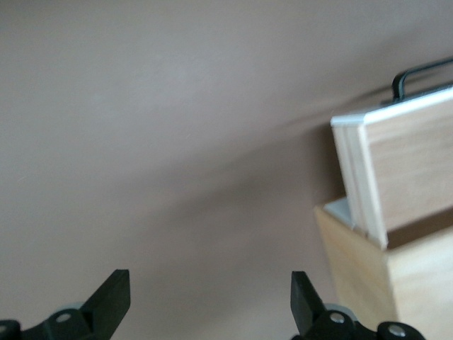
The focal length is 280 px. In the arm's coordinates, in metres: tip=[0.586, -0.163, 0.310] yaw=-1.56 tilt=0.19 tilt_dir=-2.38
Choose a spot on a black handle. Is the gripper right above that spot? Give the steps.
Black handle: pixel (398, 81)
Spot straight below the gripper: (198, 169)
Offset right in the image ≈ 0.314 m
Offset up in the image ≈ 0.137 m
Image right, in the arm's axes = (cos(yaw), sin(yaw)) = (cos(-1.56), sin(-1.56)) = (0.011, -1.000)
Image up, in the arm's axes = (-sin(yaw), cos(yaw)) = (1.000, 0.011)
Move = offset right * image right + offset up * image up = 0.314 * (0.011, -1.000) + 0.137 * (1.000, 0.011) = (0.140, -0.312) m
New position = tip + move = (0.586, -0.163) + (0.140, -0.312) = (0.726, -0.475) m
Length of the move = sqrt(0.140^2 + (-0.312)^2) = 0.342 m
Lined up (within 0.02 m)? 0.342 >= 0.02, so no
